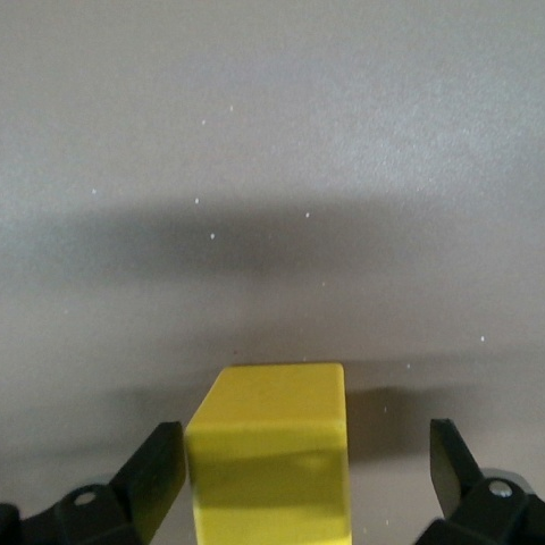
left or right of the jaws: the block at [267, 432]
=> For the block at [267, 432], it's left.
